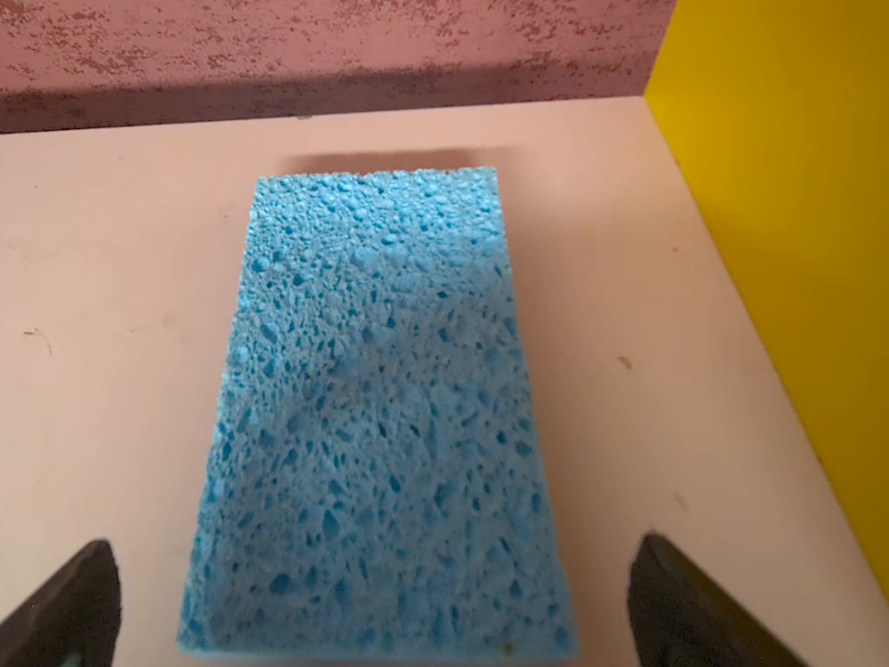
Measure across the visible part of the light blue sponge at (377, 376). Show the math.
Physical span ~ 11.8 cm
Opposite edges: (377, 174), (377, 657)
Span in pixels = 657 - 174 = 483 px
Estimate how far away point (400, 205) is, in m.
0.169
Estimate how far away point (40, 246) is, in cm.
18.8
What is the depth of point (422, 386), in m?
0.134
